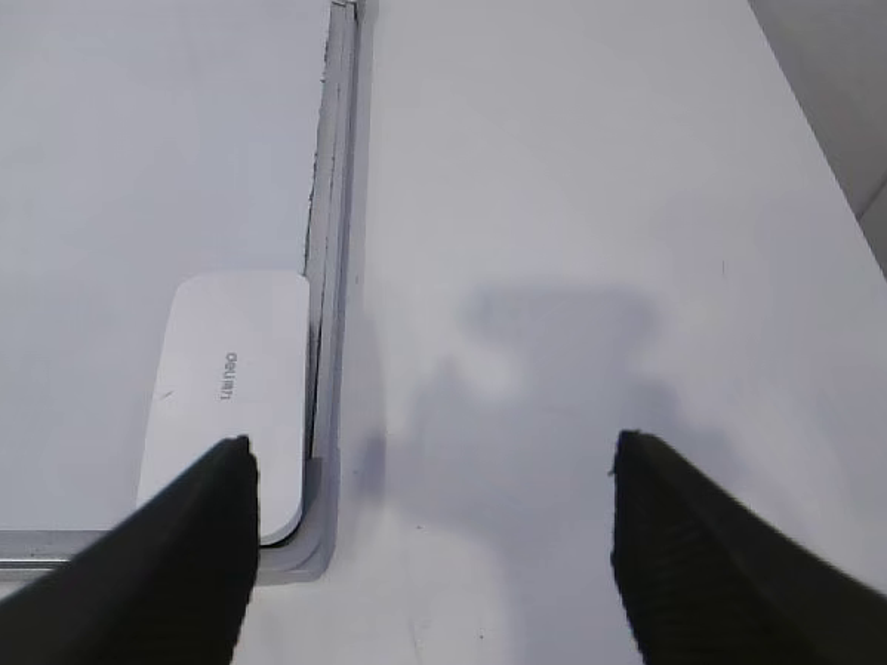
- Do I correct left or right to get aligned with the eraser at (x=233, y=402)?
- Left, as far as I can tell.
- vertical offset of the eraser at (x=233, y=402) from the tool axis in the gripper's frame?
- It's 7.7 cm down.
